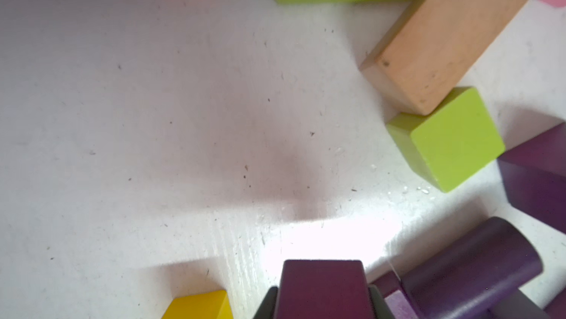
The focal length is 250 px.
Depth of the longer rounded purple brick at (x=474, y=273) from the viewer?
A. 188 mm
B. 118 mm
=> B.
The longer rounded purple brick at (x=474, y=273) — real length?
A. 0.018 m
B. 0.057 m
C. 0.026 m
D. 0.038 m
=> B.
